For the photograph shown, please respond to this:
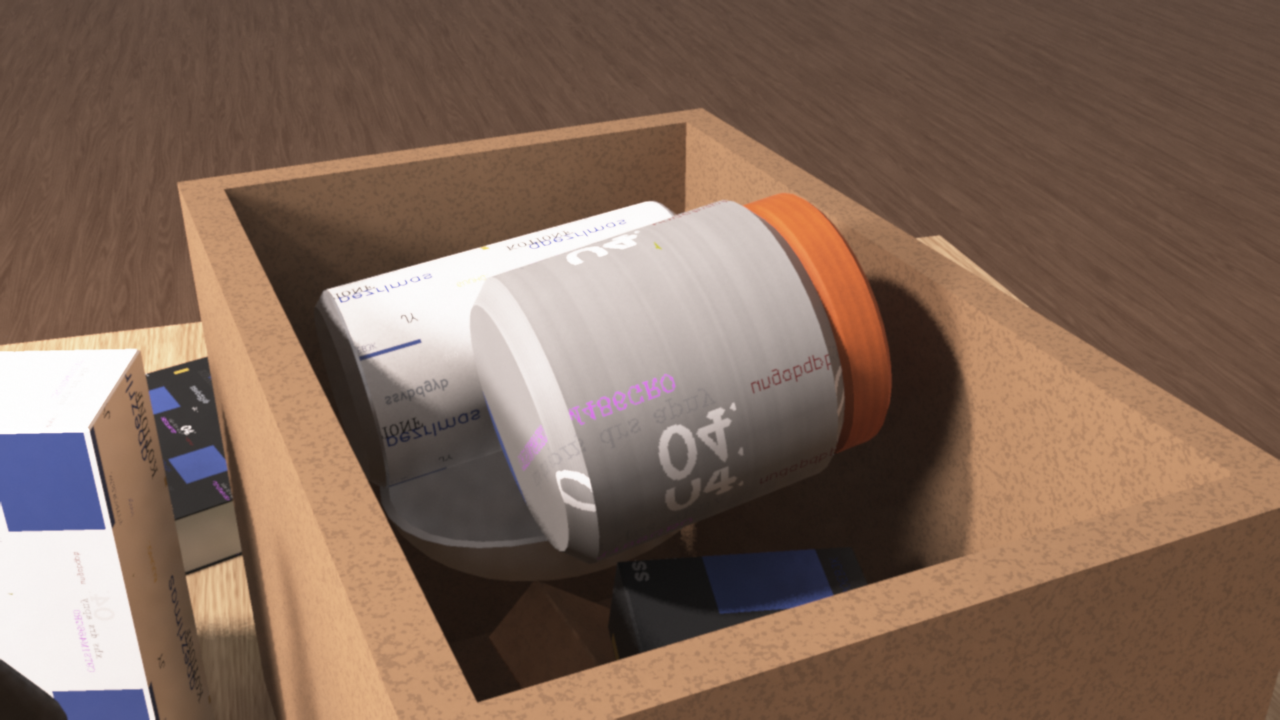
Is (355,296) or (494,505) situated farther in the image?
(494,505)

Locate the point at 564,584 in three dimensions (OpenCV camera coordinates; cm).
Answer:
(-3.3, 9.9, 58.6)

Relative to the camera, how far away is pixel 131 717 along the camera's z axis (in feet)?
1.48

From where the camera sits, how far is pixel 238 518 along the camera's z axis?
506 millimetres

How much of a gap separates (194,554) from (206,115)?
9.568 feet

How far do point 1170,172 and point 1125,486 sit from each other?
2.85m

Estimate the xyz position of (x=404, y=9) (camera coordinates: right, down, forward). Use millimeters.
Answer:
(-759, -1129, 4299)

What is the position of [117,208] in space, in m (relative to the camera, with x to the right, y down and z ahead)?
(-1.081, -0.313, 2.760)

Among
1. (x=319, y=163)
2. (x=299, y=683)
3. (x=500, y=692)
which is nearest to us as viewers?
(x=299, y=683)

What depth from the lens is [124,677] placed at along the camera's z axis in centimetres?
44.4

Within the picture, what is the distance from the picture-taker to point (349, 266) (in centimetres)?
48.0

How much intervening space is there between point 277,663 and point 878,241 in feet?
0.83

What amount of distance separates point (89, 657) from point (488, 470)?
5.78 inches

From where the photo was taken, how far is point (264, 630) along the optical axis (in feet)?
1.62

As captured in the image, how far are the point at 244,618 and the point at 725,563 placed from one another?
0.30 m

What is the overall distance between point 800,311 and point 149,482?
241 mm

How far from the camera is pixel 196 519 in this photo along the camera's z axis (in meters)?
0.61

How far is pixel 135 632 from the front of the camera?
43.6cm

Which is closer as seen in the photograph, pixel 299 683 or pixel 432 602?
pixel 299 683

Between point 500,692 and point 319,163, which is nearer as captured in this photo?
point 319,163

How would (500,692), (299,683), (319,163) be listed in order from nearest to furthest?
(299,683) → (319,163) → (500,692)

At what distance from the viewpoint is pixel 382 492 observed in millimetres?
444

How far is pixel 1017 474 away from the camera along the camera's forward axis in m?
0.36
